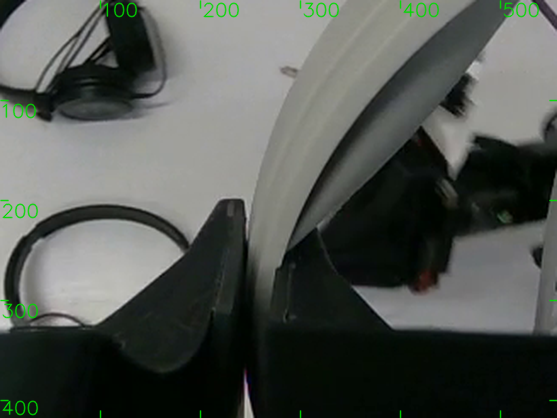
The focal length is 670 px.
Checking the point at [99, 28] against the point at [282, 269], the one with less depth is the point at [282, 269].
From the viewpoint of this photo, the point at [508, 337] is 3.5 cm away.
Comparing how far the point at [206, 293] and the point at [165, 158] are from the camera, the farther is the point at [165, 158].
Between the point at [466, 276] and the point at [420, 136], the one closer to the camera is the point at [420, 136].
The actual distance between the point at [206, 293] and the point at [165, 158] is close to 52.6 cm.
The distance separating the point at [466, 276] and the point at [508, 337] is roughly 59.5 cm.
